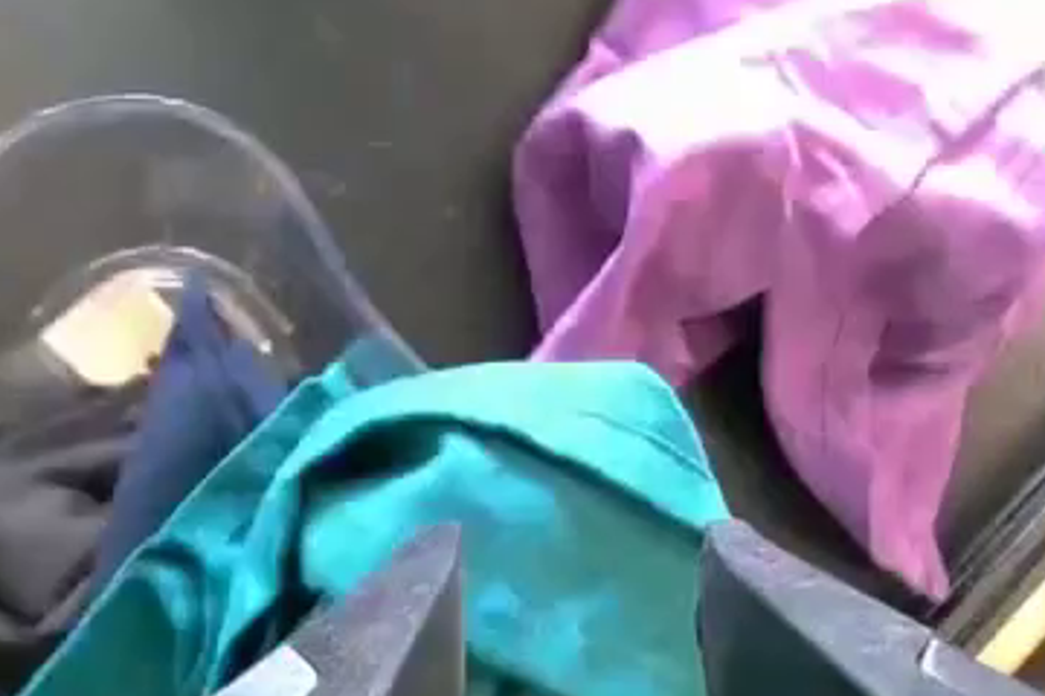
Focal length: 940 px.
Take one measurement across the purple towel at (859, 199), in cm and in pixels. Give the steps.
Physical size ≈ 15.0 cm
Opposite edges: (595, 37), (1030, 304)
Apparent size = √((1030 − 595)² + (304 − 37)²) = 510 px
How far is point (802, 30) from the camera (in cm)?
25.7
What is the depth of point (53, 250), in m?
0.247
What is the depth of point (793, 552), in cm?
31.6
